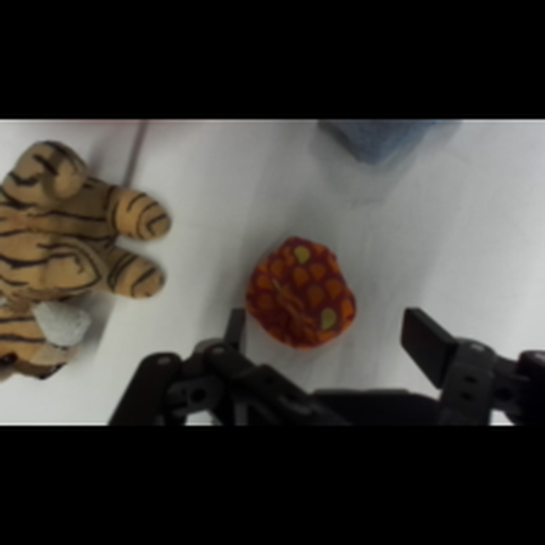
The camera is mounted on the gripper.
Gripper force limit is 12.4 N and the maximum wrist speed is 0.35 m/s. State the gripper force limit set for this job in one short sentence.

The gripper force limit is 12.4 N.

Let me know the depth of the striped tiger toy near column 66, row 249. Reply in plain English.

The striped tiger toy near column 66, row 249 sits about 0.150m away.

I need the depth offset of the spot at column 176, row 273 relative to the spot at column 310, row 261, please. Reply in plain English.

The spot at column 176, row 273 is farther by 0.033m.

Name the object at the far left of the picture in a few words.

a striped plush tiger

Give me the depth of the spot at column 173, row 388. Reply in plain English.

The spot at column 173, row 388 sits about 0.094m away.

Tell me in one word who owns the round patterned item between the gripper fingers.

Unknown

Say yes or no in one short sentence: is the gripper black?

Yes, the gripper is black.

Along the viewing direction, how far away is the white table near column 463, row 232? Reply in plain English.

Close to 0.235m.

